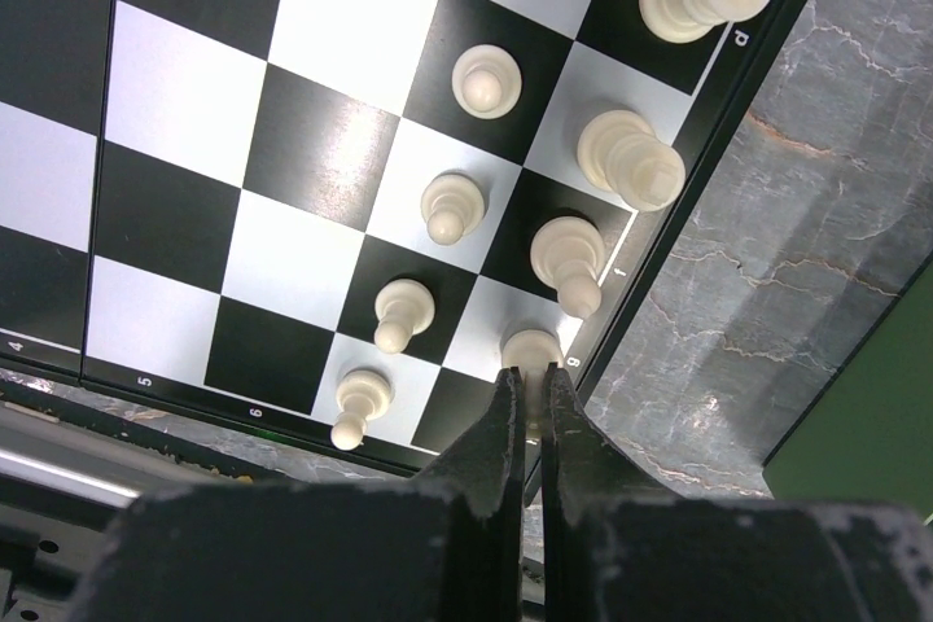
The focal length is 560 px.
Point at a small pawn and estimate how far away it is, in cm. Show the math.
Location: (402, 305)
Opposite edges: (377, 316), (433, 316)
Apparent size = 433 - 377 = 56 px
True size: about 1.5 cm
Distance = focal length * true size / apparent size = 560 * 1.5 / 56 = 15.0 cm
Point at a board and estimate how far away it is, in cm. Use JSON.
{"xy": [223, 136], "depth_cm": 13.3}
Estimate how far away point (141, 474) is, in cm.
20.6
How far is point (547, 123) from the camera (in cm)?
13.7
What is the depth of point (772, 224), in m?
0.170
